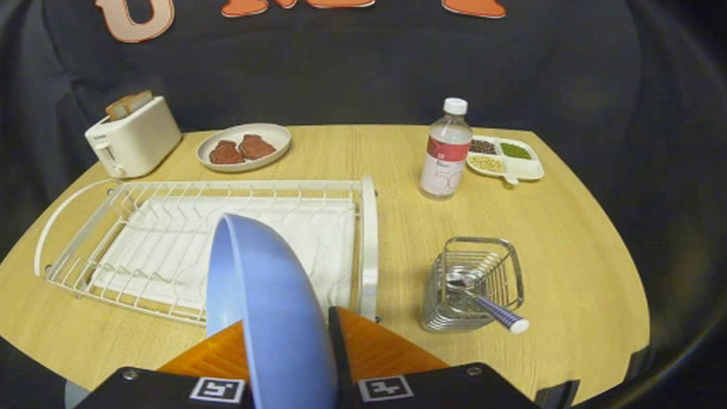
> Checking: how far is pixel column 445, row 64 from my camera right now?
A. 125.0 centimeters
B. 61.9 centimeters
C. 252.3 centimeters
B
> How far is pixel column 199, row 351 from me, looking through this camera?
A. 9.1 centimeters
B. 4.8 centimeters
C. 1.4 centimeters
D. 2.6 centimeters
A
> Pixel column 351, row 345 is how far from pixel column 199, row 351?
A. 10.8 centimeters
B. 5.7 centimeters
B
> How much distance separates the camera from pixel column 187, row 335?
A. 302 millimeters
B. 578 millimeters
A
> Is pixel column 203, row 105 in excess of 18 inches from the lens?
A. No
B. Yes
B
